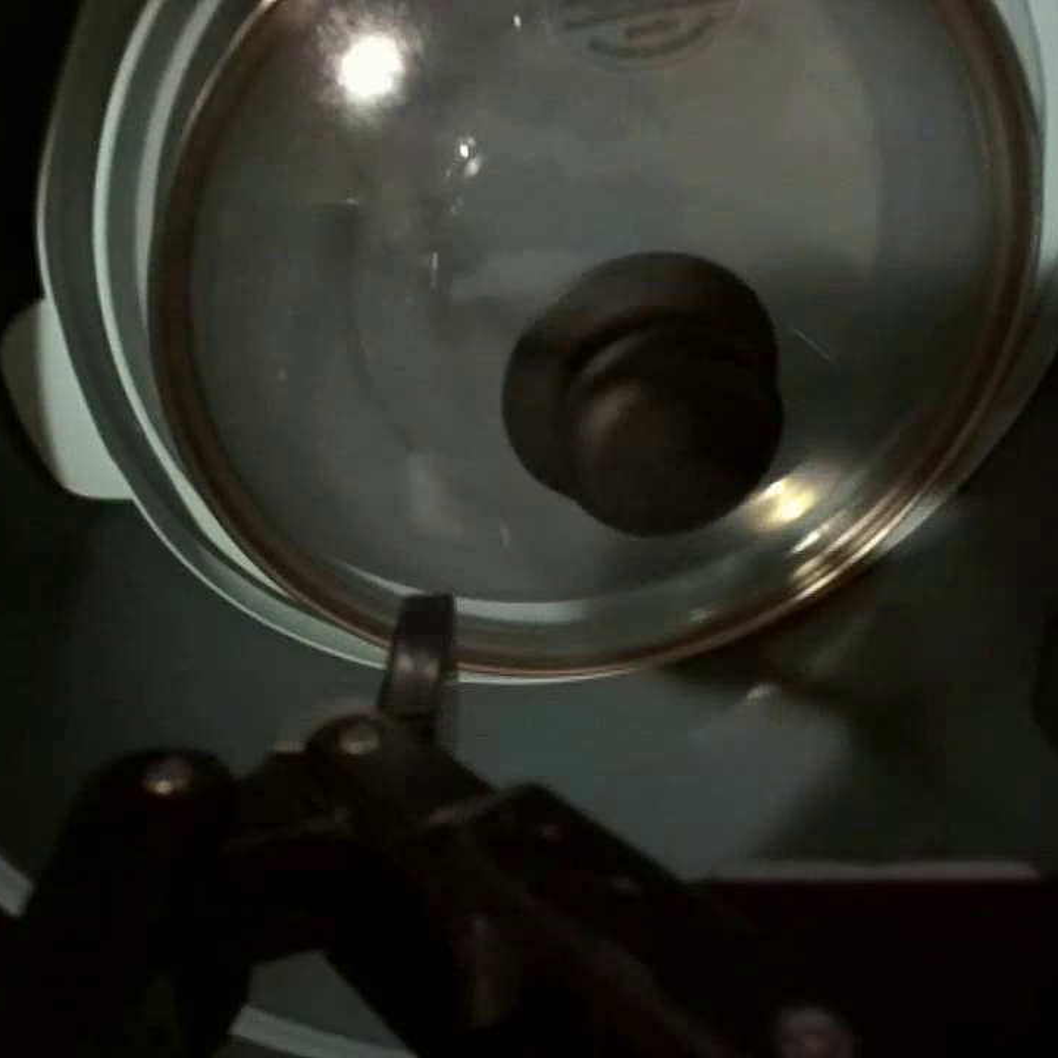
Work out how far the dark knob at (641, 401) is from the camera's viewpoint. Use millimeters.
184 mm
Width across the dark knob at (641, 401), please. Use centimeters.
5.1 cm
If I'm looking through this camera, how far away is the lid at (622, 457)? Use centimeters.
18.8 cm
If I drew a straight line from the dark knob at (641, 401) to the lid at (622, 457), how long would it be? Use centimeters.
1.1 cm
